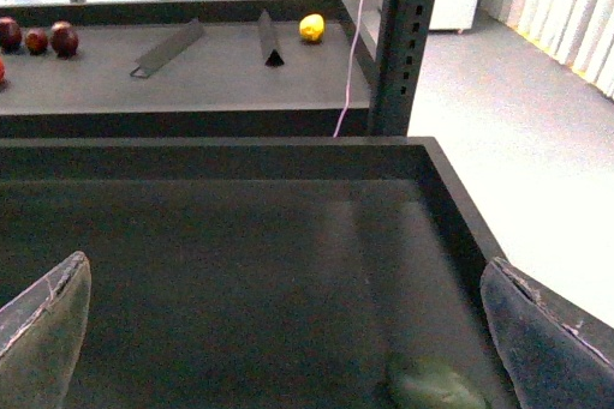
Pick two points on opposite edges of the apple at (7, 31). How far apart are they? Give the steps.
Actual size ≈ 9.6 cm
Opposite edges: (4, 16), (11, 51)
Apparent size = √((11 - 4)² + (51 - 16)²) = 36 px
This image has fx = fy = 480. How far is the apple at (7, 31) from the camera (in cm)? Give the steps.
Distance = focal length × actual size / apparent size = 480 × 9.6 / 36 = 128.0 cm
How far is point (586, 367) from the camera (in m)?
0.073
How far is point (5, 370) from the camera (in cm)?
6.9
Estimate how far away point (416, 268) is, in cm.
64.0
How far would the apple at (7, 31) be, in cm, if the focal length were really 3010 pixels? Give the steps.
Distance = focal length × actual size / apparent size = 3010 × 9.6 / 36 = 802.7 cm
